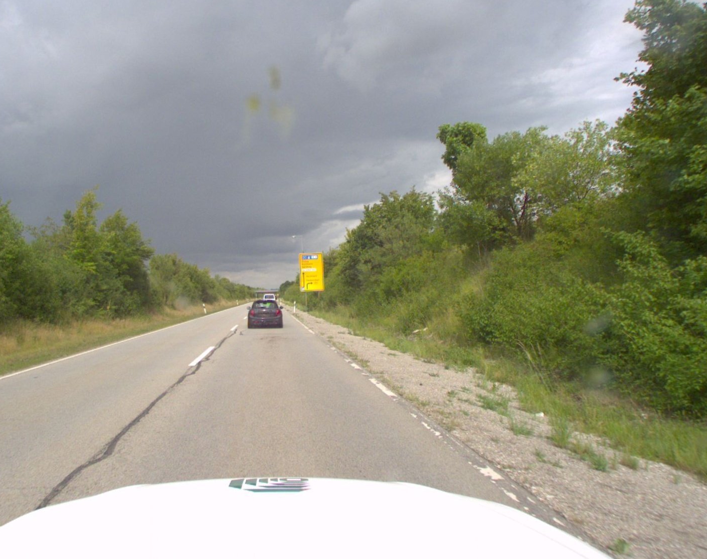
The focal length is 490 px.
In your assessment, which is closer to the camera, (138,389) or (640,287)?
(138,389)

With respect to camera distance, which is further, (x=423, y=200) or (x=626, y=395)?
(x=423, y=200)

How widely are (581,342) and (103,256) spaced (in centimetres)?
3015

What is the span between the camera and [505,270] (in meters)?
15.1

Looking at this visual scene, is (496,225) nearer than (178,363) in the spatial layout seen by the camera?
No

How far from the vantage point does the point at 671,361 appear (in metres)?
7.42

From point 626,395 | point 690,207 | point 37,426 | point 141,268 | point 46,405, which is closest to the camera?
point 37,426

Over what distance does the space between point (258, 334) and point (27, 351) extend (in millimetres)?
8547

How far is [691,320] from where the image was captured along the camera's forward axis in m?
6.80

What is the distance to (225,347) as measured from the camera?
14.1 meters

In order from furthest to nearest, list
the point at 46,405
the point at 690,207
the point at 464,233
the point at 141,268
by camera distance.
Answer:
the point at 141,268 → the point at 464,233 → the point at 690,207 → the point at 46,405

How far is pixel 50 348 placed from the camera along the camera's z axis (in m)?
14.2

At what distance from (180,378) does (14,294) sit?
44.0 feet

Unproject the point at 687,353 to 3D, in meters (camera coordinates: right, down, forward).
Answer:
(4.53, 1.03, 7.82)

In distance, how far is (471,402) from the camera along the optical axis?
24.9 ft

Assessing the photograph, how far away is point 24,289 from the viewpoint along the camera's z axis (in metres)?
18.2

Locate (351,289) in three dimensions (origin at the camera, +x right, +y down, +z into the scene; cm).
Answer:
(-50, 82, 3829)

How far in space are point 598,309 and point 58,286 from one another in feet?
77.2

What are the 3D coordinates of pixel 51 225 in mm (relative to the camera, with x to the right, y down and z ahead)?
(-18940, -3404, 27571)

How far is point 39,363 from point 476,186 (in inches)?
699

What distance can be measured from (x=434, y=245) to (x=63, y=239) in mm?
23306

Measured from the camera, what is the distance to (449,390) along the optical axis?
8289 millimetres

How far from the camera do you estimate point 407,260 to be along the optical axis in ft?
89.3
